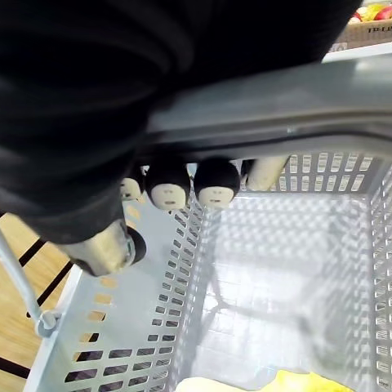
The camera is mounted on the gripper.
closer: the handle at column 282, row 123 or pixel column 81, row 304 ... handle at column 282, row 123
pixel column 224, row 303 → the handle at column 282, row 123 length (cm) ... 29.6
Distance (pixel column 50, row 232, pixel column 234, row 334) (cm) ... 29.3
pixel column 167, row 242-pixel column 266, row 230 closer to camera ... pixel column 167, row 242
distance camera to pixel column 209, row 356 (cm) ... 29.1
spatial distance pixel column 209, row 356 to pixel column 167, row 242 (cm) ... 14.7
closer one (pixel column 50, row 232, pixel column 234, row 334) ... pixel column 50, row 232
